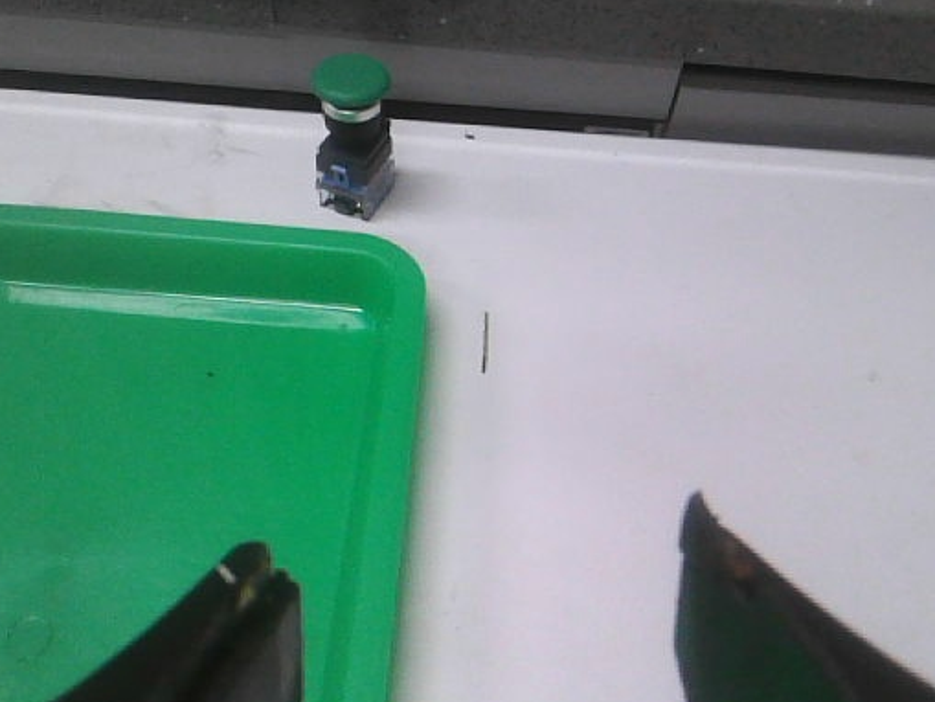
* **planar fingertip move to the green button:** Left: 6.0 cm, up: 4.2 cm.
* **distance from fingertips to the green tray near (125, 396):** 31.6 cm.
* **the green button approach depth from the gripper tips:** 34.7 cm.
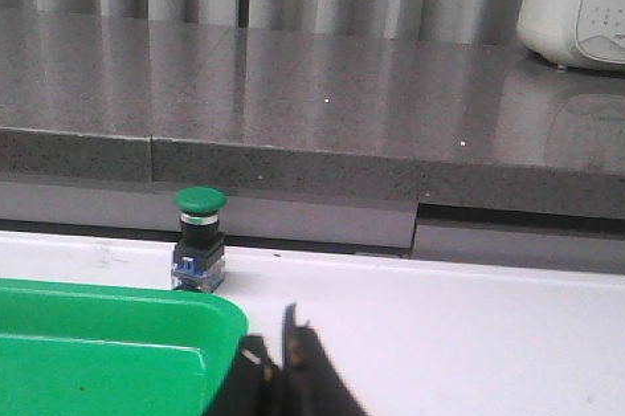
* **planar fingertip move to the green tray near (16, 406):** Left: 14.5 cm, down: 16.4 cm.
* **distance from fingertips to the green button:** 35.5 cm.
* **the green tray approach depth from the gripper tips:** 20.6 cm.
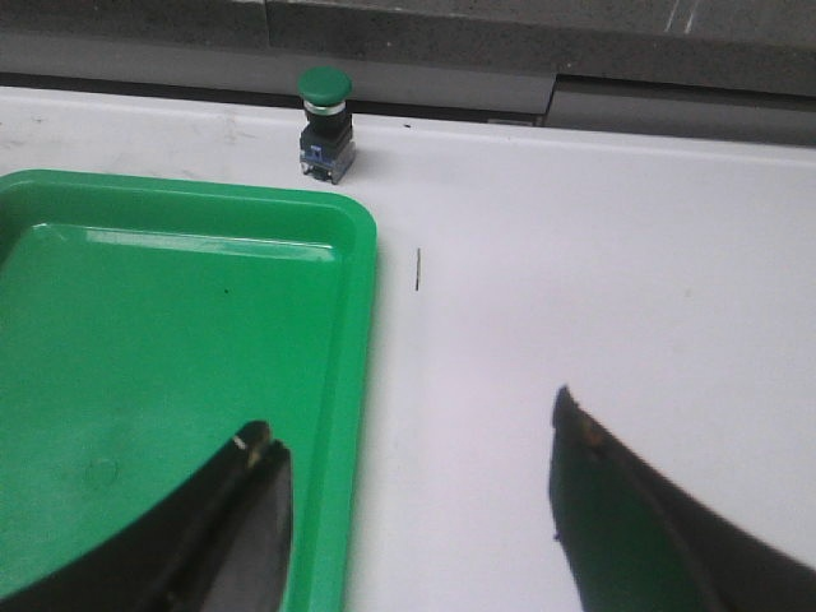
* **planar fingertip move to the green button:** Left: 5.9 cm, up: 5.1 cm.
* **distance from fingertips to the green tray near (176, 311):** 31.1 cm.
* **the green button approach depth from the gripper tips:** 34.8 cm.
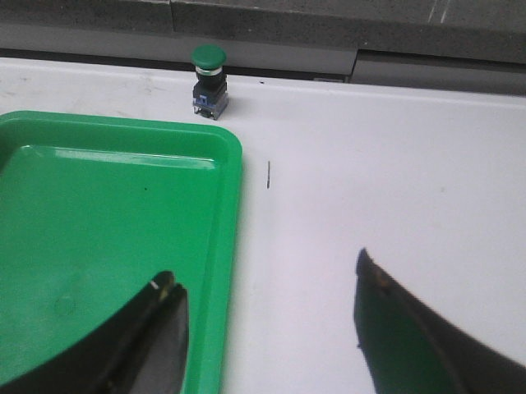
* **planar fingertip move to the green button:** Left: 6.1 cm, up: 5.0 cm.
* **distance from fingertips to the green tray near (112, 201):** 31.2 cm.
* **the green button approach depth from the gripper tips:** 34.7 cm.
